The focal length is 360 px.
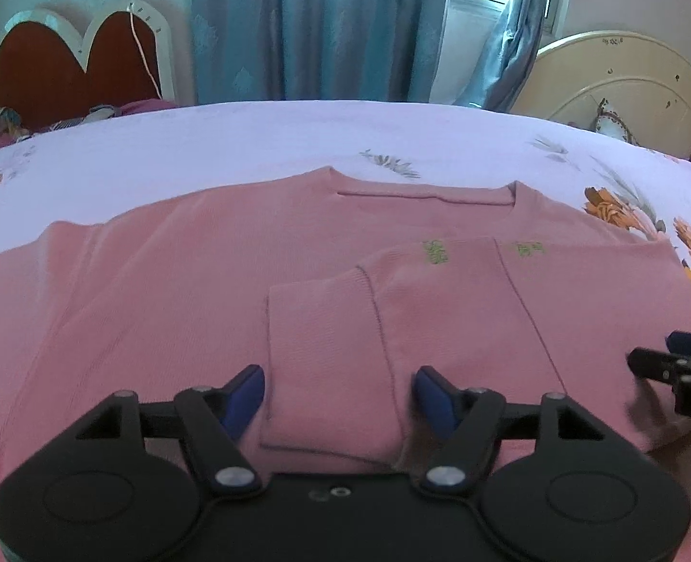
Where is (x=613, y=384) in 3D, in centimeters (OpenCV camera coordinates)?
(15.4, 5.8, 15.6)

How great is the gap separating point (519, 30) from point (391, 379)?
4.309 ft

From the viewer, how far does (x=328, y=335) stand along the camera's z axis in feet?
0.562

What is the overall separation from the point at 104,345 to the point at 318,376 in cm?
11.3

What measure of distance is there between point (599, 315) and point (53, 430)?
31.9cm

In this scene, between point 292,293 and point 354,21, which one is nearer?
point 292,293

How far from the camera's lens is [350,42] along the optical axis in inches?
39.20

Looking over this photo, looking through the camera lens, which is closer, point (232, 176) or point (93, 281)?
point (93, 281)

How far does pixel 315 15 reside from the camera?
36.56 inches

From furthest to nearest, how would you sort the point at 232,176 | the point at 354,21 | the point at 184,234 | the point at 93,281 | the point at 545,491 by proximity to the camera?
1. the point at 354,21
2. the point at 232,176
3. the point at 184,234
4. the point at 93,281
5. the point at 545,491

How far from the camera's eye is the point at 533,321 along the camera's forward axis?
0.611ft

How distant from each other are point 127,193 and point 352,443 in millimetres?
270

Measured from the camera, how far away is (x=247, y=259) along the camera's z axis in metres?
0.207

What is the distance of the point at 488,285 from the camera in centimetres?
20.3

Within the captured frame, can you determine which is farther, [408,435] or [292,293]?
[292,293]

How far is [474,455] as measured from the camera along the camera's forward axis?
66mm

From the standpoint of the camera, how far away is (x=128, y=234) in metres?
0.215

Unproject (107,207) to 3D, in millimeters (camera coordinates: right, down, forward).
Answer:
(-197, -62, 247)

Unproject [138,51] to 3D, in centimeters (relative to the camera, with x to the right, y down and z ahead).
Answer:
(-74.7, -84.2, 94.1)

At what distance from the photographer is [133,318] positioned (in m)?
0.168

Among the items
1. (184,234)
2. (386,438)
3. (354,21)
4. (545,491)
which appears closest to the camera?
(545,491)

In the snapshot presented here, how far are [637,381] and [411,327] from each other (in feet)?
0.494

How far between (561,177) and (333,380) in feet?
1.094
